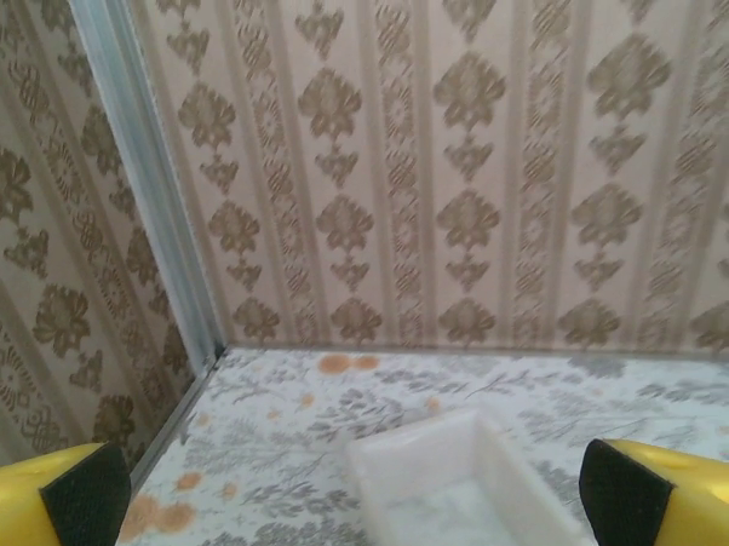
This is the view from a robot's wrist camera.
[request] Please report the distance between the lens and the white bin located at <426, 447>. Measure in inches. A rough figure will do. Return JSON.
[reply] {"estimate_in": 15}
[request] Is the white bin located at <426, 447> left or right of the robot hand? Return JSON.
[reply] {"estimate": "right"}
